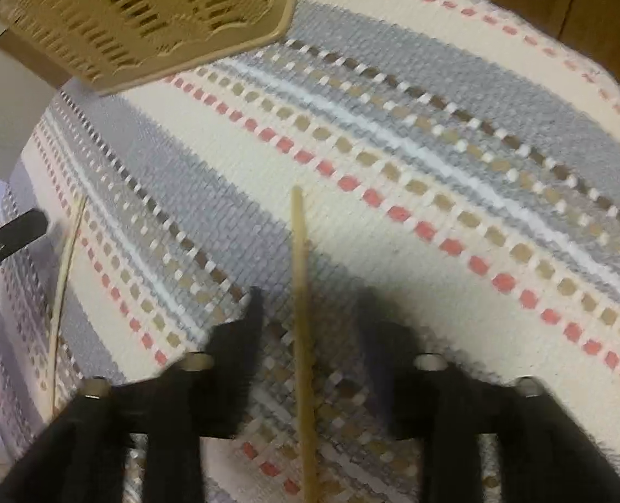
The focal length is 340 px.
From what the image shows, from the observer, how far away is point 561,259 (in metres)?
0.11

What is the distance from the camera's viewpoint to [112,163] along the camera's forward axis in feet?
0.67

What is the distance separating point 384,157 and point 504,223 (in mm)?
60

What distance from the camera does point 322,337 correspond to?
0.451 feet

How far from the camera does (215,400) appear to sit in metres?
0.07

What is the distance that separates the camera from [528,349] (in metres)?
0.11

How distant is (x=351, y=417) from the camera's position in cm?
12.8

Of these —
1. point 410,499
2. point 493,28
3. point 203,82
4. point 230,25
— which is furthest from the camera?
point 203,82

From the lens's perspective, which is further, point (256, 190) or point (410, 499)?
point (256, 190)

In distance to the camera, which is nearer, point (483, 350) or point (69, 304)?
point (483, 350)

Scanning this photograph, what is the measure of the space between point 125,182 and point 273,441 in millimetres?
175

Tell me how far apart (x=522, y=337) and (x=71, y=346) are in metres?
0.26

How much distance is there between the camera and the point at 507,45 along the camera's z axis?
131mm

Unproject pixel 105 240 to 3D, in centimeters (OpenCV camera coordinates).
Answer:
(-13.1, -0.4, 19.0)

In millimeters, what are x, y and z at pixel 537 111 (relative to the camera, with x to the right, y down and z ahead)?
(107, -62, 123)

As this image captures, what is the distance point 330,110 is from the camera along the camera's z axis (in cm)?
15.7

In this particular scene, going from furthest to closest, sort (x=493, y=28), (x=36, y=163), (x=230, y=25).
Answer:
1. (x=36, y=163)
2. (x=230, y=25)
3. (x=493, y=28)

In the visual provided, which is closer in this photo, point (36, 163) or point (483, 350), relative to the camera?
point (483, 350)

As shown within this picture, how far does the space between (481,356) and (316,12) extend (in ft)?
0.68

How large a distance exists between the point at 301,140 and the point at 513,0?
0.991 ft

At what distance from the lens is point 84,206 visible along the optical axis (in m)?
0.20

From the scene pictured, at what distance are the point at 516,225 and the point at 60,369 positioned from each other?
0.956ft

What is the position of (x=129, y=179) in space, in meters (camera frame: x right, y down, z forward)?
(-0.116, -0.044, 0.193)
